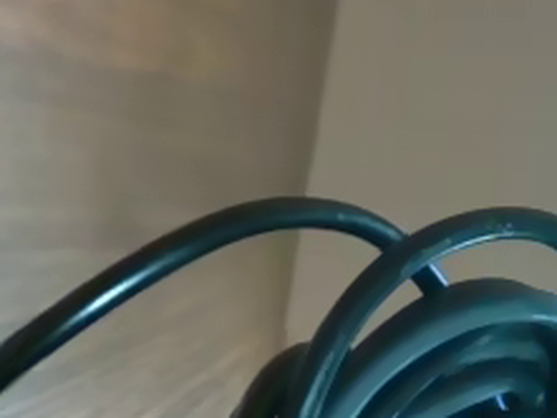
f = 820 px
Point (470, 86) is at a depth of 82.4 centimeters.
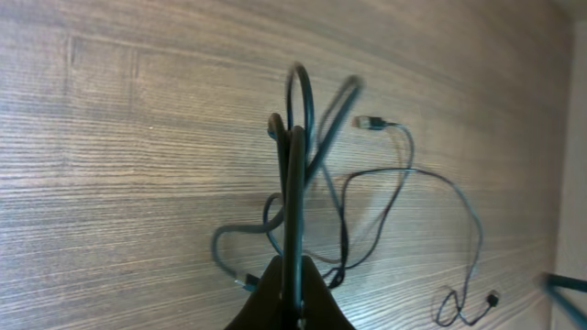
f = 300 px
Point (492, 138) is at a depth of 49.8 centimeters.
